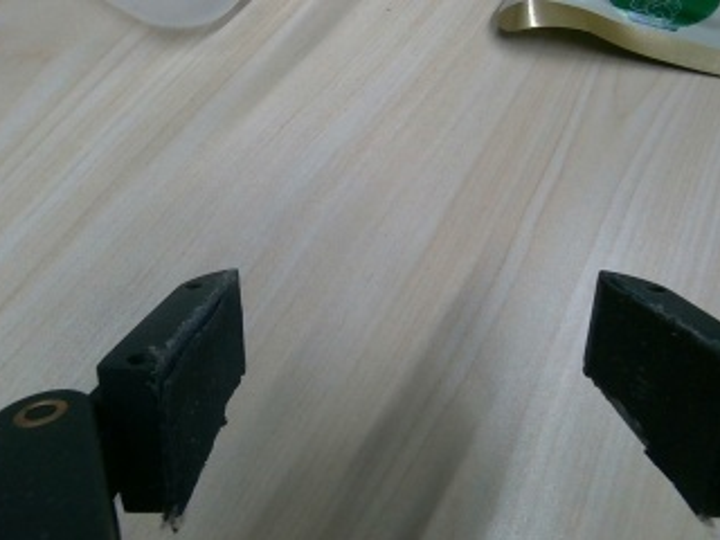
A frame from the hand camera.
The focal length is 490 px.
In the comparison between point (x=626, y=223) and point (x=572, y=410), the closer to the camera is point (x=572, y=410).
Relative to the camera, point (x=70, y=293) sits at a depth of 0.130 m.
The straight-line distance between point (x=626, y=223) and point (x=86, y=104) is 0.175 m.
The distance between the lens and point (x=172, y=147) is 0.149 m.
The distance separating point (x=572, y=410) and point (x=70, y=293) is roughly 0.139 m.
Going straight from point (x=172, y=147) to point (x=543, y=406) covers 0.132 m.
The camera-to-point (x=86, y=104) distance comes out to 0.151 m.
